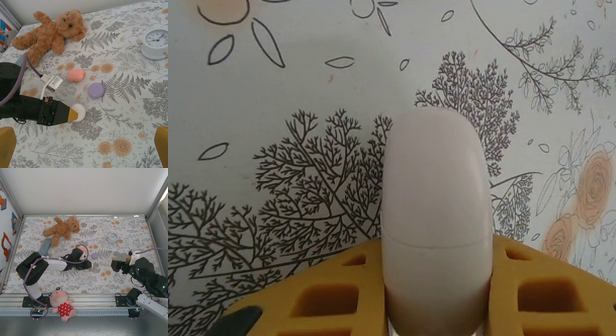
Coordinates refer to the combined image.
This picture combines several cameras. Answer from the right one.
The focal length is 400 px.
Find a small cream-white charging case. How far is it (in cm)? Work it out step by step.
Location: (437, 224)
Edges: (382, 227), (493, 227)
Apparent size = 493 - 382 = 111 px
True size: about 2.0 cm
Depth = focal length * true size / apparent size = 400 * 2.0 / 111 = 7.2 cm
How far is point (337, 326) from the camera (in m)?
0.058
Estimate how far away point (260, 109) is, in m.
0.082
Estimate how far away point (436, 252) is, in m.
0.065
